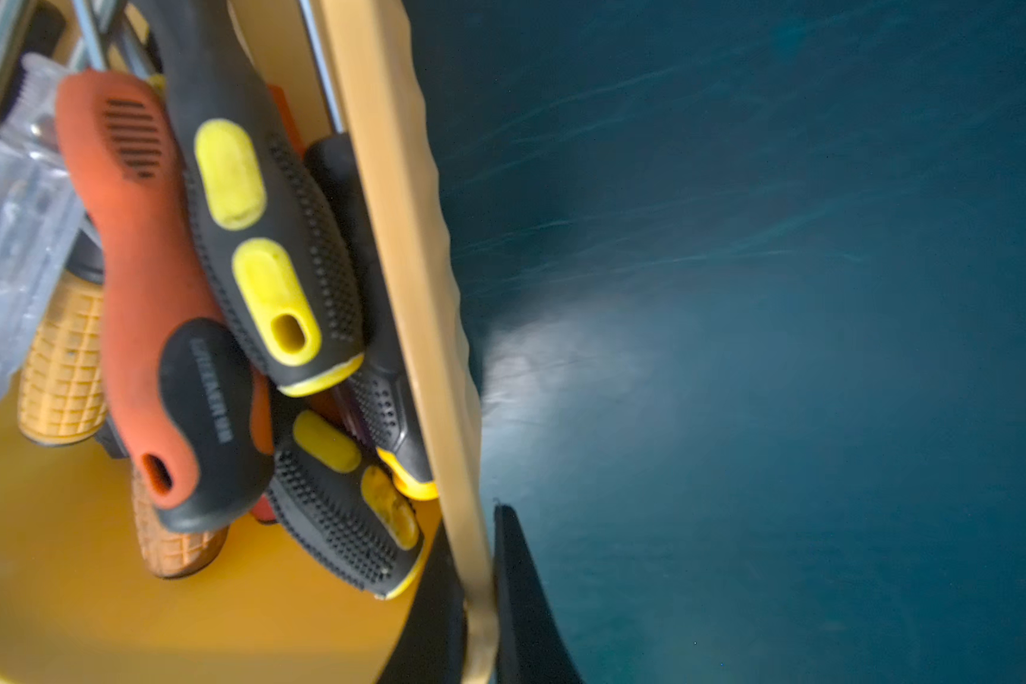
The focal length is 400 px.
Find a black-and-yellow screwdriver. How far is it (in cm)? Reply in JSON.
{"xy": [267, 236], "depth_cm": 7.7}
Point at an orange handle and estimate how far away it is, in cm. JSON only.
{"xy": [188, 395], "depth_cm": 7.8}
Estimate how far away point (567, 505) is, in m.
0.151
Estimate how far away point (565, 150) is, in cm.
10.8
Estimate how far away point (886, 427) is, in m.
0.125
